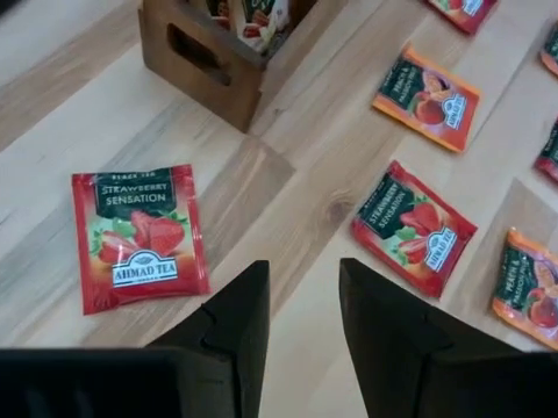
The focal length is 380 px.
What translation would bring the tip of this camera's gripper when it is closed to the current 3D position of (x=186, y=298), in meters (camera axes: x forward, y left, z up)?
(0.094, 0.059, -0.029)

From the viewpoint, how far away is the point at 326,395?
21.0 centimetres

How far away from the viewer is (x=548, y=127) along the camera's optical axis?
308mm

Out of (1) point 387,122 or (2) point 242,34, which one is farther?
(1) point 387,122

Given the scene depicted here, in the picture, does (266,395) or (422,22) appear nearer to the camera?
(266,395)

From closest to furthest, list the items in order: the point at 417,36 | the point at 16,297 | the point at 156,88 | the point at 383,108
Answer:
the point at 16,297 → the point at 156,88 → the point at 383,108 → the point at 417,36

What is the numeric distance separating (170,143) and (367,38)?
0.171 m

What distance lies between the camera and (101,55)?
229mm

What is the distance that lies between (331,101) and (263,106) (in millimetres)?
51

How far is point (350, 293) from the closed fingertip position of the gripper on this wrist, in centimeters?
2.0

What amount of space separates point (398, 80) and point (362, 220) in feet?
0.373

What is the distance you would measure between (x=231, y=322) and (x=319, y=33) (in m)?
0.258

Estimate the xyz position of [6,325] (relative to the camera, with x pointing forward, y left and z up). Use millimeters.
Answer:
(180, 134, -57)

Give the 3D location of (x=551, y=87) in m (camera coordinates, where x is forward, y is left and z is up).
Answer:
(0.322, -0.232, 0.103)

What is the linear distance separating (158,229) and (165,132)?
61 mm

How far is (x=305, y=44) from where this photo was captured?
0.881 ft

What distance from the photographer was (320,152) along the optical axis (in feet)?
0.818

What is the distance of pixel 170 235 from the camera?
0.679 ft

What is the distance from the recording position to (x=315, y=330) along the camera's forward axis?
0.715ft

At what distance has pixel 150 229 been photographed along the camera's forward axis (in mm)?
205

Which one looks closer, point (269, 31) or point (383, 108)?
point (269, 31)

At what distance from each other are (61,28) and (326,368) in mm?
258

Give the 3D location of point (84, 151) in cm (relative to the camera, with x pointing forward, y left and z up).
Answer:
(21.1, 11.1, 3.3)

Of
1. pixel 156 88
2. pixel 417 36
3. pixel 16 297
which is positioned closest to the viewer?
pixel 16 297

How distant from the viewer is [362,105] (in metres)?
0.268

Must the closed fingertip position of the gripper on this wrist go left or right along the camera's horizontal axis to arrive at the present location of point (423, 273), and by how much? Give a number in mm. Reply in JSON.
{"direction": "right", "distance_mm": 84}

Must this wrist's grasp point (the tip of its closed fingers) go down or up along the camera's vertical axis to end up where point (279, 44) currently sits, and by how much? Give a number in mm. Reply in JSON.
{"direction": "up", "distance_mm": 110}
